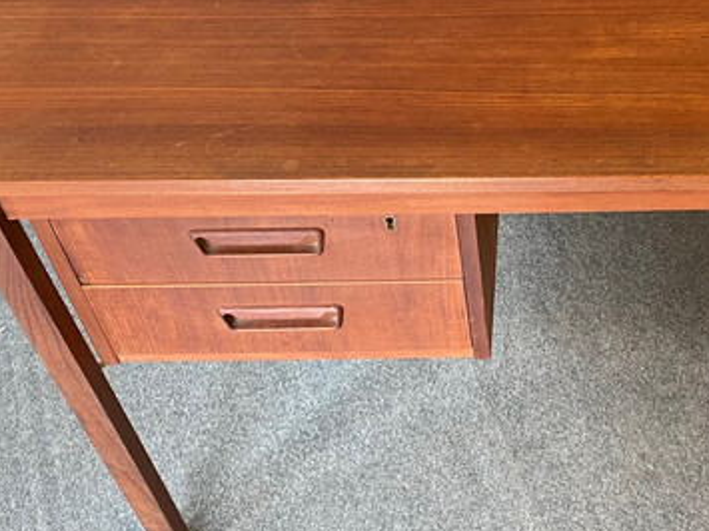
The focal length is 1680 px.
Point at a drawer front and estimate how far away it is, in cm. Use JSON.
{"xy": [258, 250], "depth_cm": 159.8}
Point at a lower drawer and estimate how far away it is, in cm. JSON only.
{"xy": [280, 320], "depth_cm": 167.8}
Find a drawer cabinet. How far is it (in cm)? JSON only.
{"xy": [276, 286], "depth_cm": 163.7}
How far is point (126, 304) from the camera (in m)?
1.652
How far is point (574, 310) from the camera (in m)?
2.228
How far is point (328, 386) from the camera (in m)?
2.137
